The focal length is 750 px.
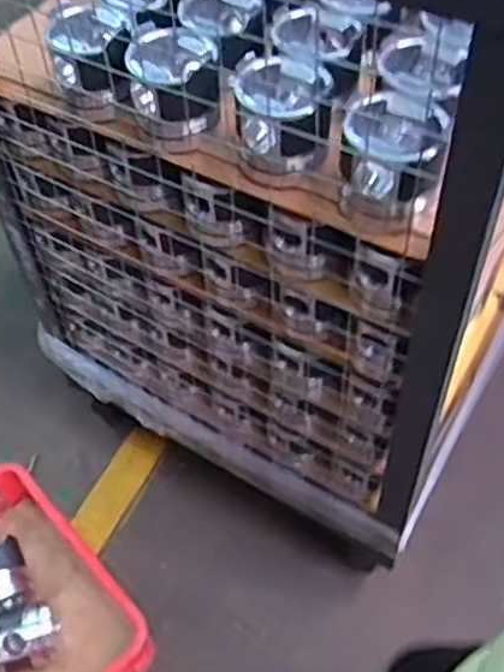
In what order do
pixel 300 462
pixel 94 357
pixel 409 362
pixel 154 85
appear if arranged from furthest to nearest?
pixel 94 357 → pixel 300 462 → pixel 409 362 → pixel 154 85

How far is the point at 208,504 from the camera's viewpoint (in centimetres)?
148.8

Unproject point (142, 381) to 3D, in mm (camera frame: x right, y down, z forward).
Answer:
(-189, 74, 1296)

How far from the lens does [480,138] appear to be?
61.5 cm

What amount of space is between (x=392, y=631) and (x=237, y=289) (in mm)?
776

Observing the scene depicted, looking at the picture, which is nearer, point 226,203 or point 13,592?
point 226,203

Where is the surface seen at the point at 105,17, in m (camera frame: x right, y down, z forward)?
(-0.169, -0.368, 0.819)

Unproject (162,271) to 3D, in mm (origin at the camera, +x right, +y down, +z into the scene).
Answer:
(-120, -89, 999)

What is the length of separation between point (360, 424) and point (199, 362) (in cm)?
26.1

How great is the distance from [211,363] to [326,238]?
398mm

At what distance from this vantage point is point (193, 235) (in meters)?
0.892

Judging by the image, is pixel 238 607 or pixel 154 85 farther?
pixel 238 607

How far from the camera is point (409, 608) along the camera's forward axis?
1.401 metres

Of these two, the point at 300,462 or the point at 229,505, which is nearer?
the point at 300,462

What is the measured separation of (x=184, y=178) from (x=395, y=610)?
36.63 inches

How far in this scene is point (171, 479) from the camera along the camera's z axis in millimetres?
1496

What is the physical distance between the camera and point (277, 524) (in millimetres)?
1456

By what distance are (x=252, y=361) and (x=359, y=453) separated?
0.653 ft

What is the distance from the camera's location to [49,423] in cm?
160.4

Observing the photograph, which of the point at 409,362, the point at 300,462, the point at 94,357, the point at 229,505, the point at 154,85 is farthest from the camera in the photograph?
the point at 229,505

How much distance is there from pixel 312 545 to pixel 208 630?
23.8 centimetres

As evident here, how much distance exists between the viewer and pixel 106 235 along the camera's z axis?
1005 millimetres

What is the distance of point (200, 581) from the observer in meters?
1.454
